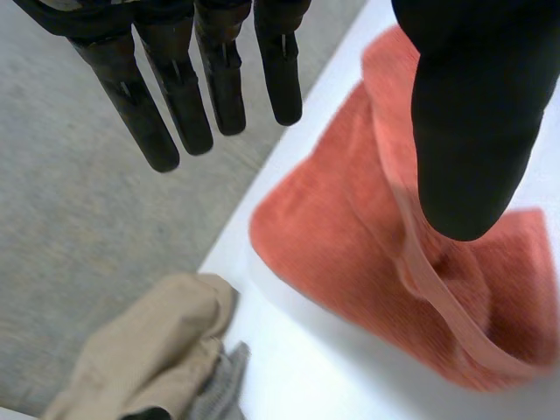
what's the real distance the white tabletop at (314, 375) to the grey floor at (87, 227)
About 499 mm, straight-line.

The beige garment at (140, 359) — depth?
I'd say 337 mm.

Depth reading at point (140, 68)?
It's about 611 mm away.

